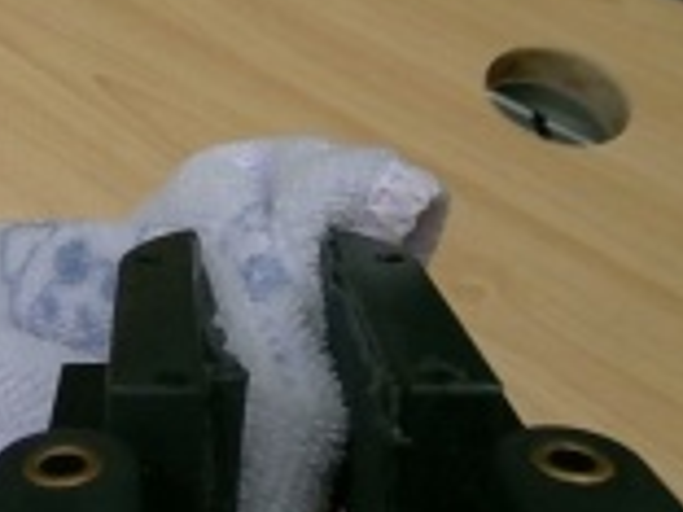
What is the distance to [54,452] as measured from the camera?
0.07 meters

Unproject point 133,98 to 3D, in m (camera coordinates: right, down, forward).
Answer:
(-0.068, -0.052, 0.304)

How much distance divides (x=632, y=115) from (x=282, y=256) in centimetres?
26.8

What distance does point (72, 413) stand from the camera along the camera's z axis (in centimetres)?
8.1

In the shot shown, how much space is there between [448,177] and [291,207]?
20.7 cm

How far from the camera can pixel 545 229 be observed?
30.4 centimetres

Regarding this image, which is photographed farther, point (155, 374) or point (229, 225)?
point (229, 225)

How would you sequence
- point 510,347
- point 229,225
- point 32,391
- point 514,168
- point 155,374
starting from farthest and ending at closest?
point 514,168
point 510,347
point 32,391
point 229,225
point 155,374

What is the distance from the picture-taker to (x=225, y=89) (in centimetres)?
31.5

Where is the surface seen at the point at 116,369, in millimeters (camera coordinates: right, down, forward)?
(-18, 9, 74)

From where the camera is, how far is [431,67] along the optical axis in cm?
34.1

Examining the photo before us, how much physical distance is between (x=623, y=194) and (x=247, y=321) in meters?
0.25

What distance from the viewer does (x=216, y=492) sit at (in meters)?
0.08

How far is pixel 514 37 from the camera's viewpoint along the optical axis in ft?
1.18

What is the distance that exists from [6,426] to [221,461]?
7.4 centimetres

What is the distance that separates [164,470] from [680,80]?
0.33 metres

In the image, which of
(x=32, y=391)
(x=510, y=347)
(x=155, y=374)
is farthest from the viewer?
(x=510, y=347)

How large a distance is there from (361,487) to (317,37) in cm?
27.6

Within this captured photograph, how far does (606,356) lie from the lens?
279 millimetres

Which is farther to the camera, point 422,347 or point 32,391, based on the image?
point 32,391

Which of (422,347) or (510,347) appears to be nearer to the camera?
(422,347)

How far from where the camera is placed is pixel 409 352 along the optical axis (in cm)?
7.9

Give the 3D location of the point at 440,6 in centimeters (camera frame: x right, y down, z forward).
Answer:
(3.5, -9.3, 36.4)
